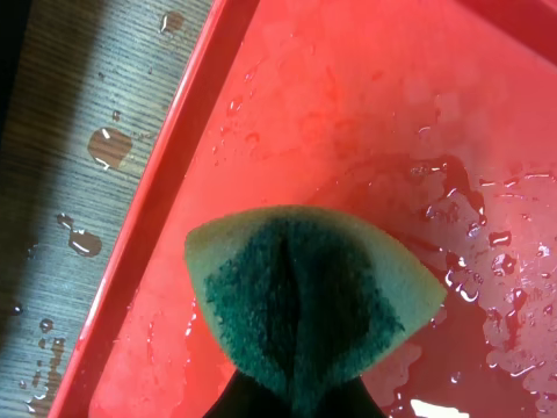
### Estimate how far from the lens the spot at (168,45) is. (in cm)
15.5

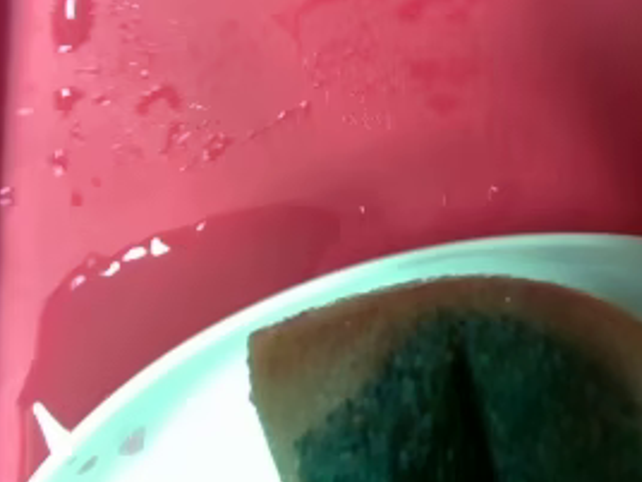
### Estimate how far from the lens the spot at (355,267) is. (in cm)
12.5

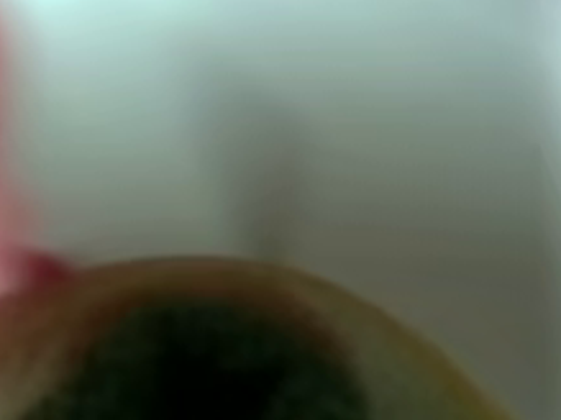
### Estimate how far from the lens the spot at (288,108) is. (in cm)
9.2

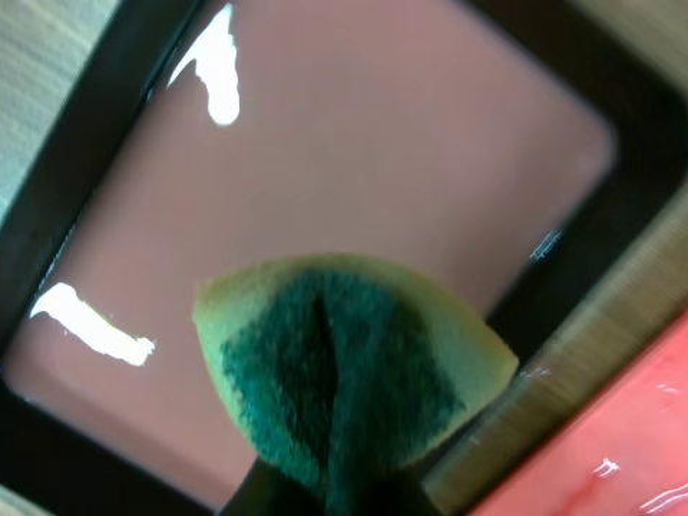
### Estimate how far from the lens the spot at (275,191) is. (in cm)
20.0

